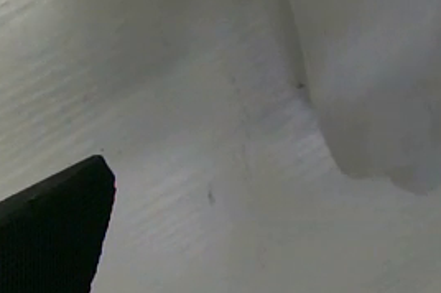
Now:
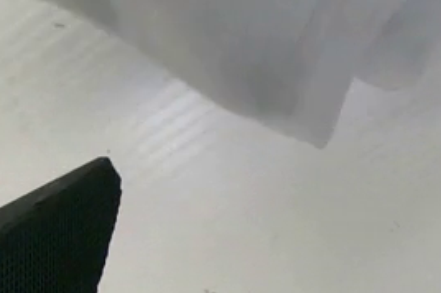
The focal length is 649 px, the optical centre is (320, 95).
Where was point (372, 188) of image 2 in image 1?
out of view
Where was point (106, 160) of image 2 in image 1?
on the gripper
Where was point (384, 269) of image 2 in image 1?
out of view
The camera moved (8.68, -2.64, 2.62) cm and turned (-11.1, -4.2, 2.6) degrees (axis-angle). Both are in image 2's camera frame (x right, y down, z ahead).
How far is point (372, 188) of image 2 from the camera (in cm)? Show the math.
In image 1: out of view, so can't triangulate
Depth ~ 24.2 cm
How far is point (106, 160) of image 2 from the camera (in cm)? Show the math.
In image 1: it moves with the camera, so can't triangulate
Depth ~ 14.4 cm
